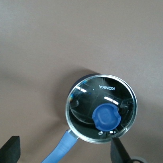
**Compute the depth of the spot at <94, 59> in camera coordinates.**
16.9 in

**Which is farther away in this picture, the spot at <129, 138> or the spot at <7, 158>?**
the spot at <129, 138>

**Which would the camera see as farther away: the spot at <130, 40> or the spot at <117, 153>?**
the spot at <130, 40>

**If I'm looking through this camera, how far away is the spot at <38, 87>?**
16.8 in

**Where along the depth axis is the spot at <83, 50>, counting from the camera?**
16.6 in

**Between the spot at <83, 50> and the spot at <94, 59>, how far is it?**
1.5 in

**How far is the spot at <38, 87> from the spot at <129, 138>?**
12.4 in

